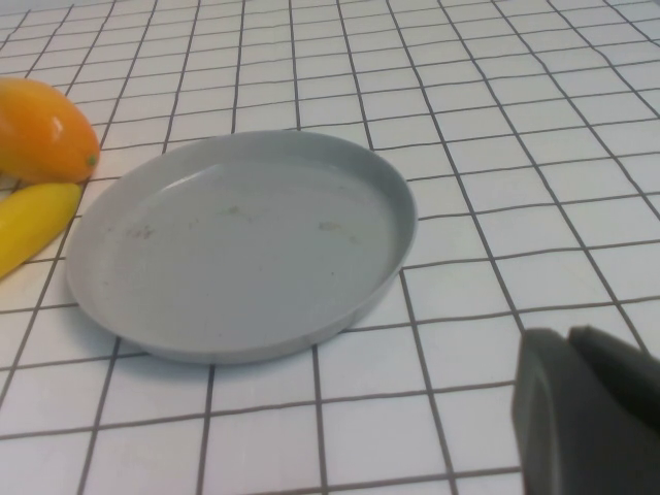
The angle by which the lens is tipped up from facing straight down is 49 degrees.
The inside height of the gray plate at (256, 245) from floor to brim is 15mm.
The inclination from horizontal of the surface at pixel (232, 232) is 0 degrees.
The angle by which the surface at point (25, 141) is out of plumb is 30 degrees.
